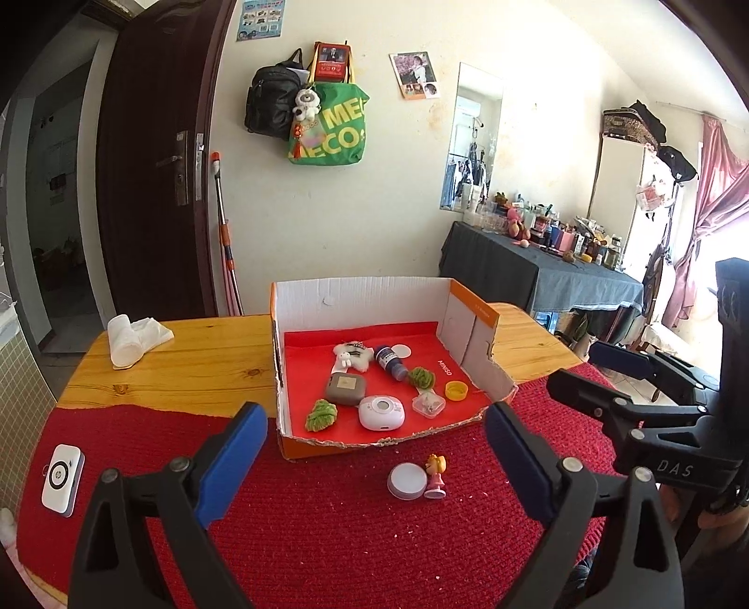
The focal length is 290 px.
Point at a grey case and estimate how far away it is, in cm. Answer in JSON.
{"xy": [345, 389], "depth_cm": 34.2}
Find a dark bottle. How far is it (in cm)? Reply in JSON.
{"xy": [391, 362], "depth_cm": 39.5}
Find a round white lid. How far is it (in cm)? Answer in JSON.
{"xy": [407, 480], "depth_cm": 25.2}
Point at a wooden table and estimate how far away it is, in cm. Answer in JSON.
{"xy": [197, 361], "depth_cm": 38.3}
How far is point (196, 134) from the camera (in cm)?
63.1
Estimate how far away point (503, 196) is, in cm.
137.8
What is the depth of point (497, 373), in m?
0.356
